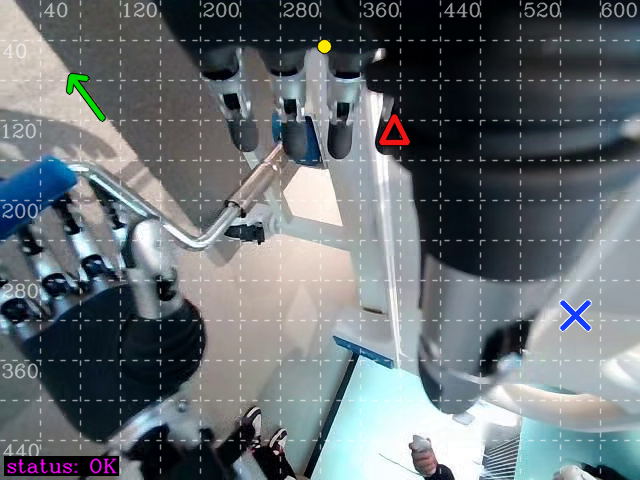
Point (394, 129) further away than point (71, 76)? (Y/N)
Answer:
N
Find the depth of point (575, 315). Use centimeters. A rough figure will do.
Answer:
22
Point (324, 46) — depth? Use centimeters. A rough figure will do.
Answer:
7
